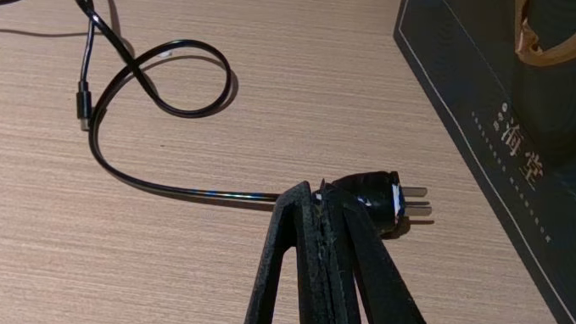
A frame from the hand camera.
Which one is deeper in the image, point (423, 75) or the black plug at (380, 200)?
point (423, 75)

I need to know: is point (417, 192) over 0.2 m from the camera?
yep

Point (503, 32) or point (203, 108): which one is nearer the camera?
point (503, 32)

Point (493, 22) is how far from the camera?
0.278 m

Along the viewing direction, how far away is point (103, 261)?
0.258 m

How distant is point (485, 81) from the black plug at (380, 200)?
0.087 m

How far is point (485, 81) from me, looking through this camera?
0.291 m

